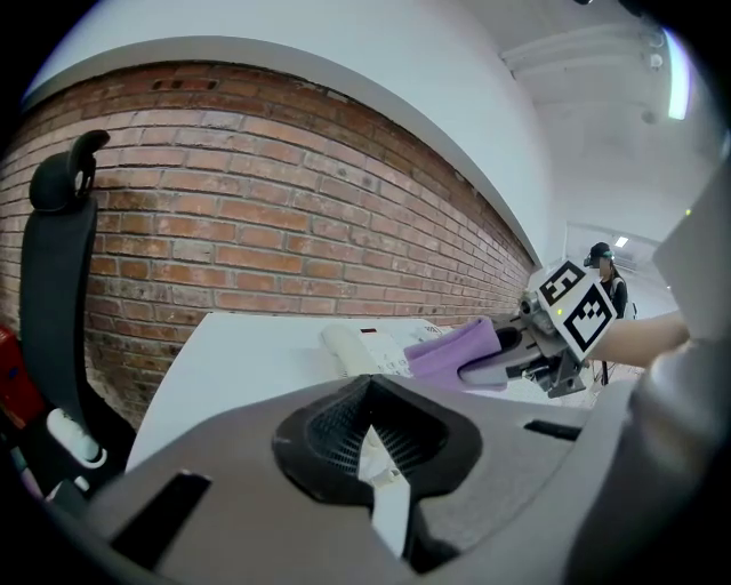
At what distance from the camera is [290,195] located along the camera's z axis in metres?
0.404

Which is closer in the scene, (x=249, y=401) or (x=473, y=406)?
(x=473, y=406)

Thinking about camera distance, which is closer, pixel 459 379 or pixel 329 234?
pixel 459 379

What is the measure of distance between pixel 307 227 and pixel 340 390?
0.458 metres

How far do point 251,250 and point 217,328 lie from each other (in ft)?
0.692

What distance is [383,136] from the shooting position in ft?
1.522

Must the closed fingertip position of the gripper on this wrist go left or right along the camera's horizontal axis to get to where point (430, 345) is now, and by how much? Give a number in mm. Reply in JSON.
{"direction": "right", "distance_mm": 73}

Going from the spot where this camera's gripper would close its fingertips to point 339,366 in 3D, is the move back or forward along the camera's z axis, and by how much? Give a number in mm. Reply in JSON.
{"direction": "forward", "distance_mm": 128}

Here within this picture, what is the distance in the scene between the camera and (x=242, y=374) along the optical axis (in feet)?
0.775

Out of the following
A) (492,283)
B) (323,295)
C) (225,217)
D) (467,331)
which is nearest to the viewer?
(467,331)

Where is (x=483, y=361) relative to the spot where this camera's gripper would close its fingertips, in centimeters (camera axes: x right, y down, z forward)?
(13.4, 3.3, 6.8)

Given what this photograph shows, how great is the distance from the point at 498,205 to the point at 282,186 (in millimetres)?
1043

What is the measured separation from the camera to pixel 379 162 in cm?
48.9

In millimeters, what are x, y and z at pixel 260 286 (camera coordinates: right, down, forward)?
(-291, -13, 431)

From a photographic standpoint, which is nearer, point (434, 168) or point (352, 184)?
point (352, 184)

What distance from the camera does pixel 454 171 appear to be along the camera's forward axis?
653mm

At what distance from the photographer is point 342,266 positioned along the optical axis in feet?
1.749

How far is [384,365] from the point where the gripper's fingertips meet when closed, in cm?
19.0

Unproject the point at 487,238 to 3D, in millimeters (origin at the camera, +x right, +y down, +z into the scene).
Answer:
(750, -331, 929)

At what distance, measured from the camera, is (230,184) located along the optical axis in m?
0.321

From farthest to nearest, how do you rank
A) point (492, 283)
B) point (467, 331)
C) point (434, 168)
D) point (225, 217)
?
point (492, 283) → point (434, 168) → point (225, 217) → point (467, 331)

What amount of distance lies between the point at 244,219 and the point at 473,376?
0.558 m

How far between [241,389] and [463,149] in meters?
0.882

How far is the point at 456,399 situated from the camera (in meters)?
0.066

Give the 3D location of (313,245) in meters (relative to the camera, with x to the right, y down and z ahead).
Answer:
(-0.153, -0.131, 0.471)

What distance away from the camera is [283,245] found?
432 millimetres

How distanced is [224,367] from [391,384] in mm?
305
